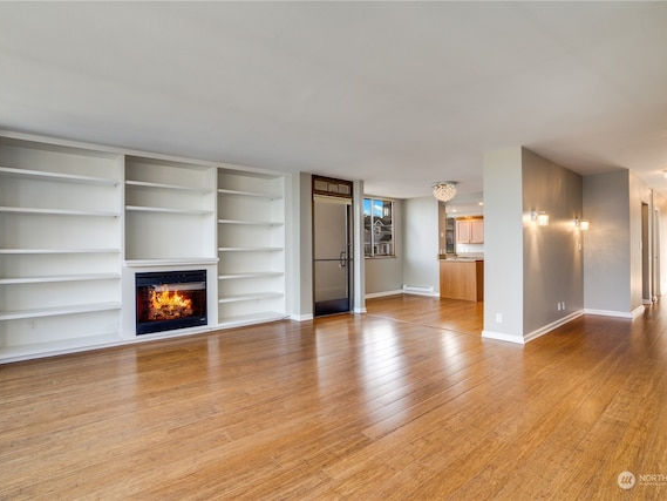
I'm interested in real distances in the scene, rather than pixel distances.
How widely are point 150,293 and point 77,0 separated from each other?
12.4ft

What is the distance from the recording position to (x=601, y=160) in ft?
17.6

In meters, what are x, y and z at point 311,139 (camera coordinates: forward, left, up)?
(4.22, 0.27, 1.34)

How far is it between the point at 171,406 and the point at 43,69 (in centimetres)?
272

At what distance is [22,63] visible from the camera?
2.43m

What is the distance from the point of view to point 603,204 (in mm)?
6462

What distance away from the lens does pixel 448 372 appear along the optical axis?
3557mm

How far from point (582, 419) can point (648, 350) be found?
259 cm

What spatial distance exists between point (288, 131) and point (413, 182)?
12.6 feet

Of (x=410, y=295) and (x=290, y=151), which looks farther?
(x=410, y=295)

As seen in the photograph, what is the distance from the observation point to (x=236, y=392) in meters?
3.12

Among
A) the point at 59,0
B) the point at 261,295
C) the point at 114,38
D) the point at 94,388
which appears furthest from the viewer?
the point at 261,295

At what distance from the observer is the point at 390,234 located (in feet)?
31.5

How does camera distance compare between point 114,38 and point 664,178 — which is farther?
point 664,178

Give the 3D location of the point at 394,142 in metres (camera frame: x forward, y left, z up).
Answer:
(4.38, -0.76, 1.35)

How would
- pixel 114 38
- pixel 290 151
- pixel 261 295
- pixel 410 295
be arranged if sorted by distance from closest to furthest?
pixel 114 38
pixel 290 151
pixel 261 295
pixel 410 295

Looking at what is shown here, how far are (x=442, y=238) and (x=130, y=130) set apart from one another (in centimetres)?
751

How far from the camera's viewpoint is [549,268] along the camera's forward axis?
5.31 meters

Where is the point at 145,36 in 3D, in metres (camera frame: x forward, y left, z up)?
(2.13, 1.15, 1.30)

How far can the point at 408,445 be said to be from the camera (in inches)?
88.7

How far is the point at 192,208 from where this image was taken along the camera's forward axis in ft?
18.2

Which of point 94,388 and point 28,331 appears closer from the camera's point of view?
point 94,388

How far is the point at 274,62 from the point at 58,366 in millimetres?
3927
